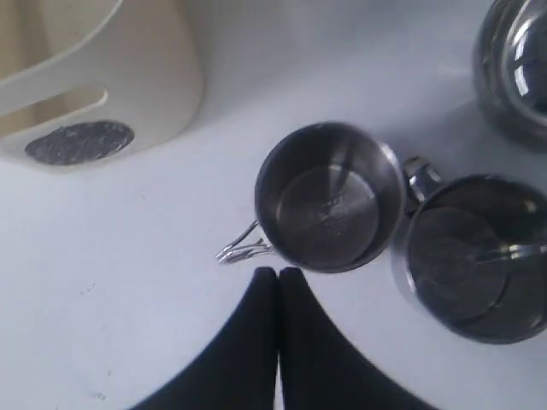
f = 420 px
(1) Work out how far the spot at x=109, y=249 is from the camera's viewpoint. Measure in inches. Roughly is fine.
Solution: 13
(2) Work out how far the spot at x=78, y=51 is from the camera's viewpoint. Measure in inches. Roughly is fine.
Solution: 7
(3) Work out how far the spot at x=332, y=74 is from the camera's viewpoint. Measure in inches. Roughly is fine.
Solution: 13
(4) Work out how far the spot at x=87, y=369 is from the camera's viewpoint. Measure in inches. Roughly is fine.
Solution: 12
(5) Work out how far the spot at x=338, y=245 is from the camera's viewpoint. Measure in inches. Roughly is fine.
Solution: 11
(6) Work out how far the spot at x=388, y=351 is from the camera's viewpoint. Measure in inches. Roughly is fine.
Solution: 11
